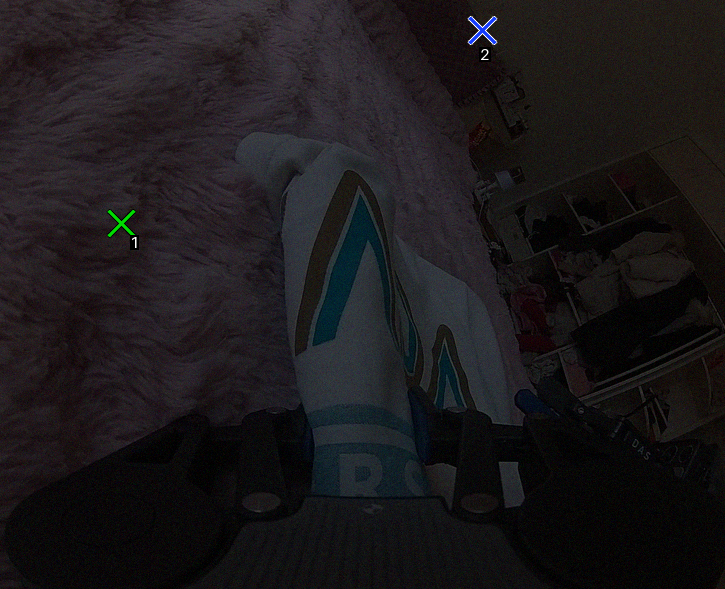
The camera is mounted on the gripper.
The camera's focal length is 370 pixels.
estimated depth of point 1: 8.8 centimetres
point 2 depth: 155.7 centimetres
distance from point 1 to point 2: 215.1 centimetres
